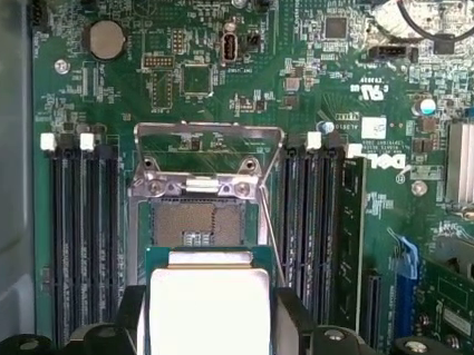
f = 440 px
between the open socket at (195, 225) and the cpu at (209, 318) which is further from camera The open socket.
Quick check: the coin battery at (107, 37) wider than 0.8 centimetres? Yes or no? Yes.
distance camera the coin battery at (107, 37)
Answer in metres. 0.233 metres.
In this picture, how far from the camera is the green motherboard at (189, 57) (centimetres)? 23.8 centimetres.
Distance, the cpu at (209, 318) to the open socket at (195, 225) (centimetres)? 9.9 centimetres.
